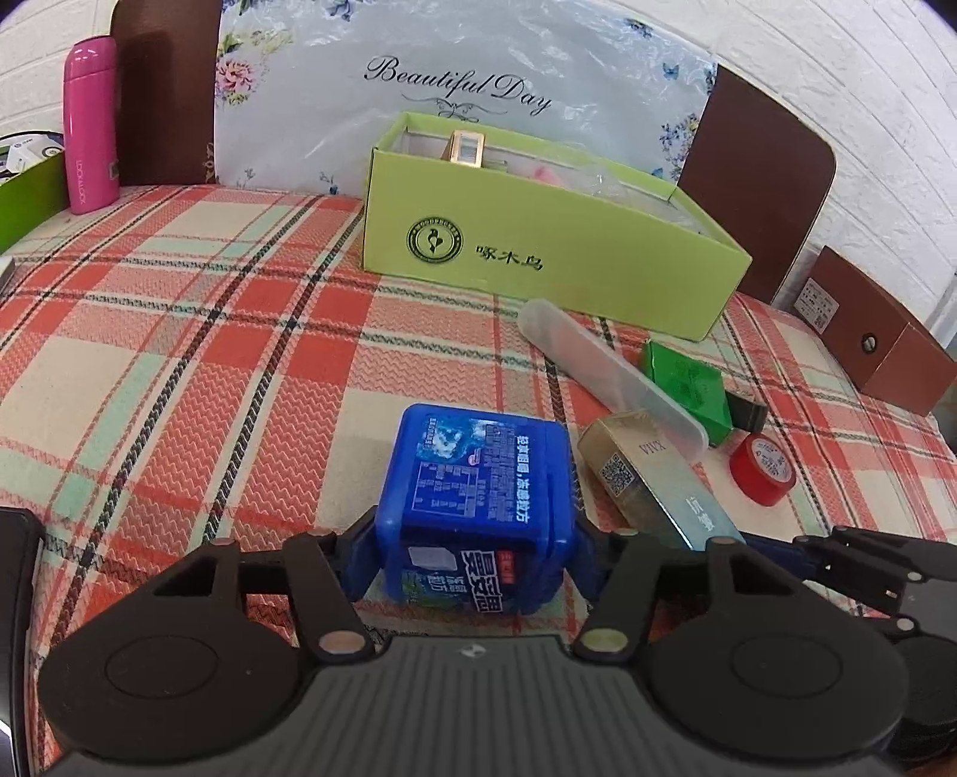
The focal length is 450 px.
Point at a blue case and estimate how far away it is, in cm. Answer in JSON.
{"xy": [477, 505], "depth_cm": 11.9}
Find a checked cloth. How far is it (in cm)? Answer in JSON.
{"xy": [207, 370], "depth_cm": 20.3}
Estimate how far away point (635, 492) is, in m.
0.186
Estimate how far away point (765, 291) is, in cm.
48.1
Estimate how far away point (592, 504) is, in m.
0.200
